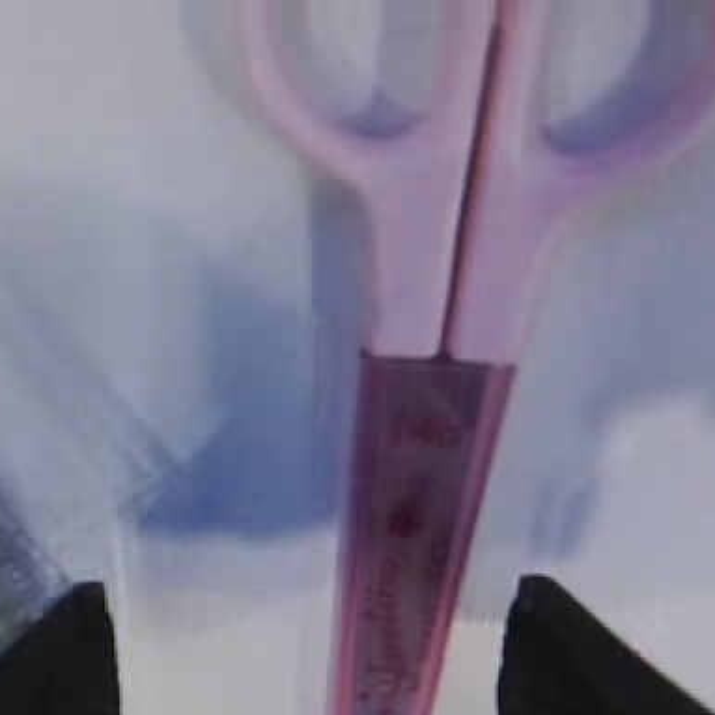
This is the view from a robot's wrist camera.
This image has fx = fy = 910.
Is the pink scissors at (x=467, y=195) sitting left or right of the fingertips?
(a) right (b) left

(a)

